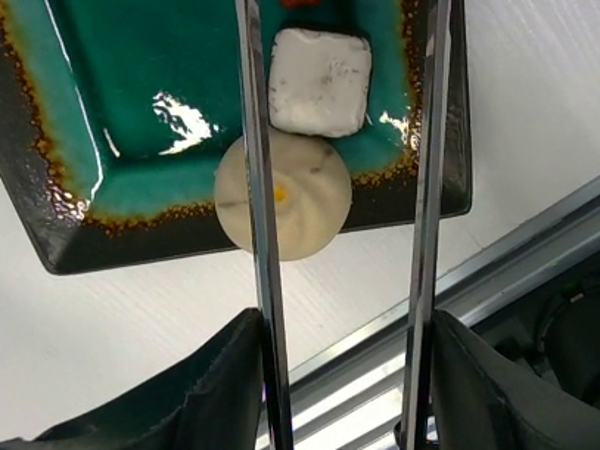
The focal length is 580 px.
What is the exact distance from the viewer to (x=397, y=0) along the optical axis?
231mm

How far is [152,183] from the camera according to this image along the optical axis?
0.28 meters

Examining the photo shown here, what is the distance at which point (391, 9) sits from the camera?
233 millimetres

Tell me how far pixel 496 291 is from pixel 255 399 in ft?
0.68

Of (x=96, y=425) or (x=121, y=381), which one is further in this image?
(x=121, y=381)

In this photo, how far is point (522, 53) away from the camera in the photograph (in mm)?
251

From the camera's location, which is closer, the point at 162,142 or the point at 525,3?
the point at 525,3

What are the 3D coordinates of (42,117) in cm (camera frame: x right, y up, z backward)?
(-11.1, 4.6, -26.2)

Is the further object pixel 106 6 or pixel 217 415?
pixel 106 6

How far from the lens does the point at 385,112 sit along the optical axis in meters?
0.25

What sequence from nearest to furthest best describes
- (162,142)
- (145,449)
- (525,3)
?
(145,449) → (525,3) → (162,142)

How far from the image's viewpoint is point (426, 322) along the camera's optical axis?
13.6 centimetres

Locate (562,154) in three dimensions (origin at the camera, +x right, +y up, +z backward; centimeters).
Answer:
(12.7, 3.4, -27.0)

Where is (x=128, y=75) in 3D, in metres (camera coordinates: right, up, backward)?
(-0.073, 0.064, -0.259)

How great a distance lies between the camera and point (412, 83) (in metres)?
0.24

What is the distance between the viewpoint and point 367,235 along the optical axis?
0.30 metres

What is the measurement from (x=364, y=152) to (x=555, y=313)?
13.4cm

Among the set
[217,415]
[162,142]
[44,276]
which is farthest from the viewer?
[44,276]

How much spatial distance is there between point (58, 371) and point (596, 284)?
12.09 inches

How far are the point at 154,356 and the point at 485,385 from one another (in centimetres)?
28.0

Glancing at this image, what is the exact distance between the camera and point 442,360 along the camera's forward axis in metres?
0.12

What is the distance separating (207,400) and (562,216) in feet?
0.83

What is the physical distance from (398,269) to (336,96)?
0.360 ft
